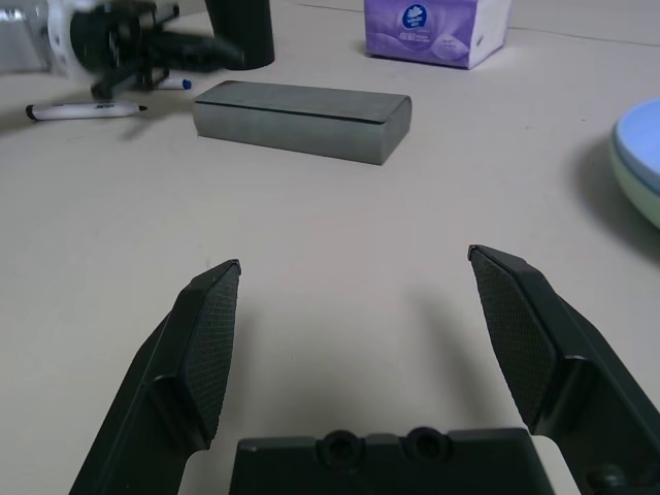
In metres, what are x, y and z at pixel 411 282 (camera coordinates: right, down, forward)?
(0.038, 0.016, 0.179)

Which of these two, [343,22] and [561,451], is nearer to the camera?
[561,451]

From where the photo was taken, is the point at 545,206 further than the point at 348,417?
Yes

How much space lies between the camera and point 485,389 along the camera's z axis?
0.14 meters

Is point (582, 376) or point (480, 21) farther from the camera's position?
point (480, 21)

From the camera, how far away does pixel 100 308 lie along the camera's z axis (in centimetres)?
18.3

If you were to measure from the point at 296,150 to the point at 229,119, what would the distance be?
58 millimetres

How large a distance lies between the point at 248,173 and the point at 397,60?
0.855ft

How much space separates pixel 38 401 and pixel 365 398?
4.74 inches

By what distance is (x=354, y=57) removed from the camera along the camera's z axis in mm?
459

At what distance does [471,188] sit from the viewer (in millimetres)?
233

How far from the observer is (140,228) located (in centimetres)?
23.0

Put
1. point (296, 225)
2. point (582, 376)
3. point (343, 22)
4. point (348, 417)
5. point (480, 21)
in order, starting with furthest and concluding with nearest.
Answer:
point (343, 22) > point (480, 21) > point (296, 225) > point (348, 417) > point (582, 376)

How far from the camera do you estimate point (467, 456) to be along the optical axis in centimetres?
6.1

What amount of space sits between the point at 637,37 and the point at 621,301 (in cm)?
41.1

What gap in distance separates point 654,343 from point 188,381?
160 mm

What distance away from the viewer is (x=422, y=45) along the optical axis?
40.4 cm

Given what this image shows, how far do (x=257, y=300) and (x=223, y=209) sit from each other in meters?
0.08

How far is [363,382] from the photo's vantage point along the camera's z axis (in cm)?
14.3

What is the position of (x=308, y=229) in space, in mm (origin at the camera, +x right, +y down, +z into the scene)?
(-9, -9, 215)

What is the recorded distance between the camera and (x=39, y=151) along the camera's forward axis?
1.065ft

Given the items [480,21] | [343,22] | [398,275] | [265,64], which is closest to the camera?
[398,275]

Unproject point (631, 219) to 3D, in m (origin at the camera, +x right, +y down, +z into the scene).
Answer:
(0.153, -0.014, 0.200)
